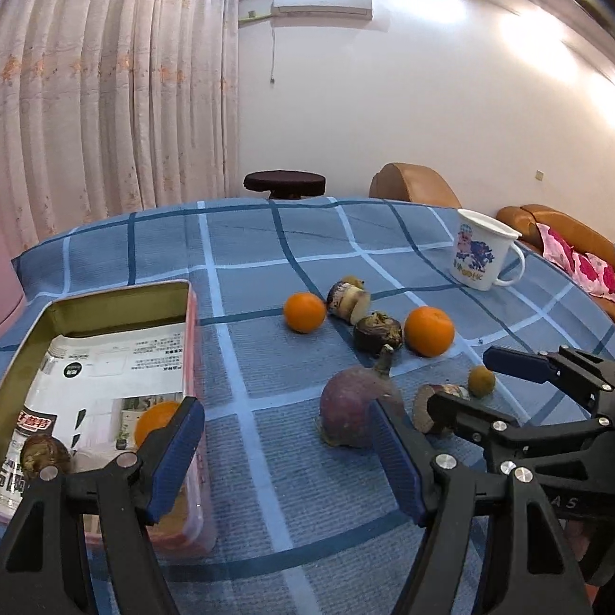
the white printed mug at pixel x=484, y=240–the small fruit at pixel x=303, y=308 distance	10.8 inches
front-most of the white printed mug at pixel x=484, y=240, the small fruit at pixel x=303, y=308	the small fruit
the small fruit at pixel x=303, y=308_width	1.4 inches
